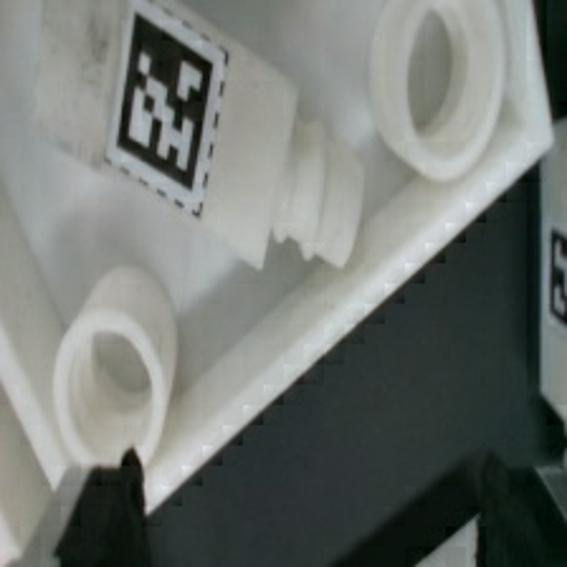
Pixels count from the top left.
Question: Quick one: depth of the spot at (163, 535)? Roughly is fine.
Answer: 16 centimetres.

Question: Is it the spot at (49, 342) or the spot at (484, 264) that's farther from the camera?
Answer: The spot at (484, 264).

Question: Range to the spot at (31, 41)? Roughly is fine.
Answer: 13 centimetres.

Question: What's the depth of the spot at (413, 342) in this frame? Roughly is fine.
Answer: 16 centimetres.

